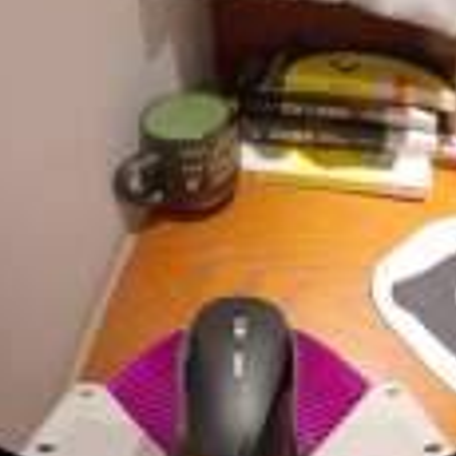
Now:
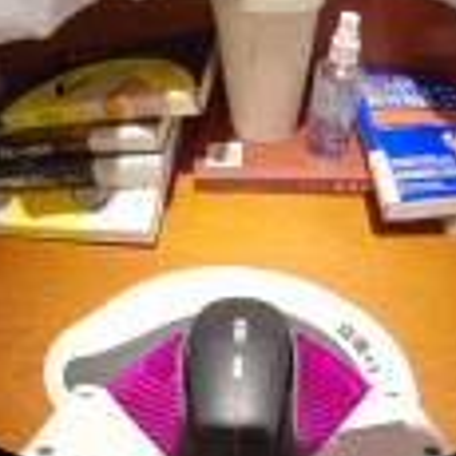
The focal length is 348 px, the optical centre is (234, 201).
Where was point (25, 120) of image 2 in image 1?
[313, 85]
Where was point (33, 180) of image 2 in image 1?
[324, 137]
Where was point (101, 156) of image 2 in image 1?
[391, 128]
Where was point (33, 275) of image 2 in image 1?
[328, 218]
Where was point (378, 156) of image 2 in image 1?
out of view
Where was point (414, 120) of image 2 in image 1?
out of view
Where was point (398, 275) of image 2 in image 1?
out of view
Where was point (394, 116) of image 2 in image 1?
out of view
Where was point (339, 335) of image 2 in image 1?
out of view
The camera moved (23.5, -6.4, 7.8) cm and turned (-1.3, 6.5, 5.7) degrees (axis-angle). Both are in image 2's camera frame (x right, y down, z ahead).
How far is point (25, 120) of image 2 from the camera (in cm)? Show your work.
Match in image 1: (313, 85)
Lens distortion: too large to triangulate
Depth by eye ~ 28.7 cm
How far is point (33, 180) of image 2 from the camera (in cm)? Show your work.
Match in image 1: (324, 137)
Lens distortion: too large to triangulate
Depth by eye ~ 28.8 cm
